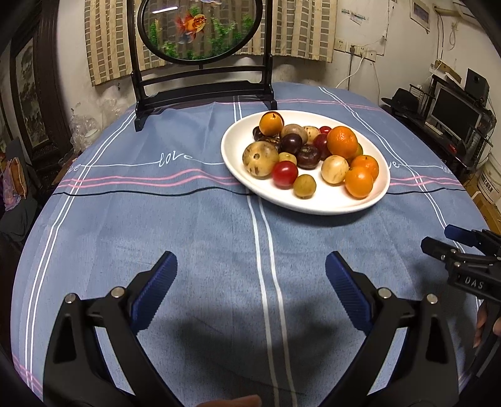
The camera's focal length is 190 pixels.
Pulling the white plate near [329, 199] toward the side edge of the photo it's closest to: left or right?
right
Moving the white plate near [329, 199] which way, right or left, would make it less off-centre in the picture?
left
